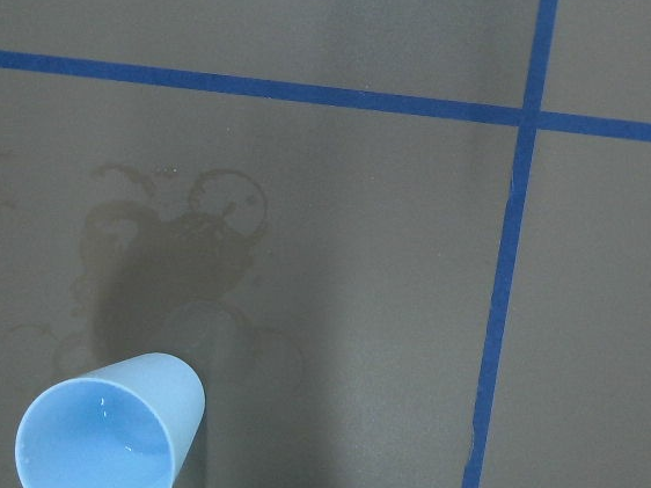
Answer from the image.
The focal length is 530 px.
distance between the spot at (380,205) and the spot at (542,21) (centimetres)	13.5
the spot at (85,303) distance to camera (centimetres)	32.6
the spot at (451,306) range from camera (centimetres)	31.3
range to the spot at (112,60) (centimetres)	31.5
the spot at (112,60) / the spot at (613,288) distance (centimetres)	31.9
depth at the spot at (434,125) (centimetres)	30.5
distance camera to the spot at (380,205) (centimetres)	31.1
